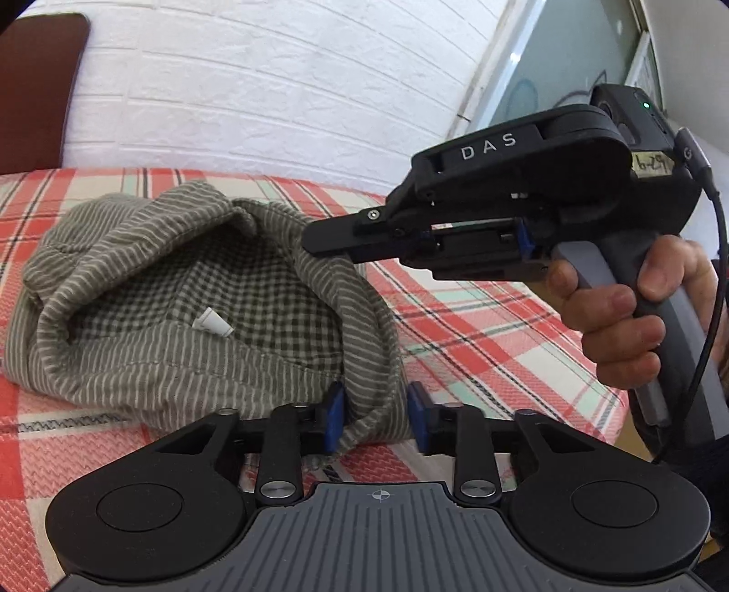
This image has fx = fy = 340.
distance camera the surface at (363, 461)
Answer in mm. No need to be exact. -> Depth: 177 mm.
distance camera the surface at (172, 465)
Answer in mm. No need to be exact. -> Depth: 63 mm.
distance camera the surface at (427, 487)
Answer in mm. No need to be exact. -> Depth: 64 mm.
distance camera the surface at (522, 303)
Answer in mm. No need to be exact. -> Depth: 493 mm.
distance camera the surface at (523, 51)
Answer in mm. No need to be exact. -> Depth: 663 mm.
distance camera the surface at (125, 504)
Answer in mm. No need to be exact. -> Depth: 47 mm.
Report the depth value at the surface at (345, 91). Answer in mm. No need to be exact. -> Close to 551 mm.
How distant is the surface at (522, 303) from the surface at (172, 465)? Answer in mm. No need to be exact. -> approx 511 mm
